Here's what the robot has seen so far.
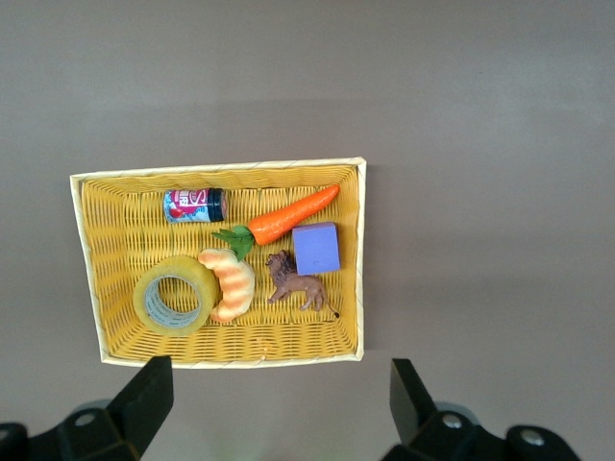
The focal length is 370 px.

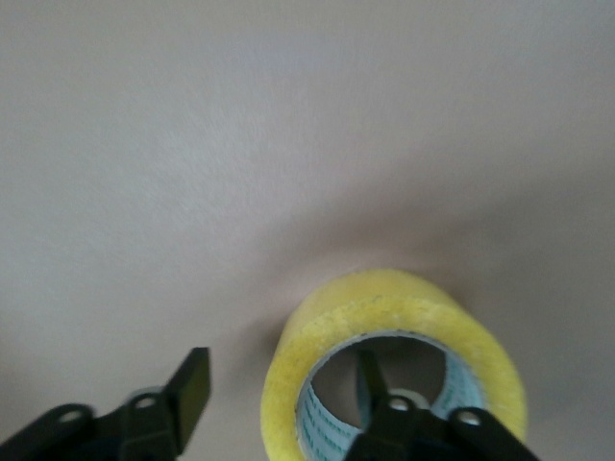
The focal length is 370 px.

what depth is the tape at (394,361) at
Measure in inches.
Roughly 8.0 inches

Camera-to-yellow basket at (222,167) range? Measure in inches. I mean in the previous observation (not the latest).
Roughly 19.1 inches

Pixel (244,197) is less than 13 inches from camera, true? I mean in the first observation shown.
No

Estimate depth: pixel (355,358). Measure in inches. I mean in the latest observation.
Roughly 8.1 inches

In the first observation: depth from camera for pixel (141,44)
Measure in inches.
Roughly 20.2 inches

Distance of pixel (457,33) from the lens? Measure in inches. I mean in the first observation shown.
Roughly 20.3 inches

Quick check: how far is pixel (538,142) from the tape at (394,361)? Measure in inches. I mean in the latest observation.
Roughly 5.4 inches

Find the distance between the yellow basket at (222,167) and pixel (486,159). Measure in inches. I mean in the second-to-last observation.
Roughly 15.1 inches

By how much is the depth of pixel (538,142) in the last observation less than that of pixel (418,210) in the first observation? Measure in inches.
14.8 inches

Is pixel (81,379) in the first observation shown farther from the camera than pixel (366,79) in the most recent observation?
Yes

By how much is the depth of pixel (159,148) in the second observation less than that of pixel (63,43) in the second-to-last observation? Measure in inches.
12.1 inches

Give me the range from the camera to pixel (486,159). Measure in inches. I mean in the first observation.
Roughly 21.6 inches

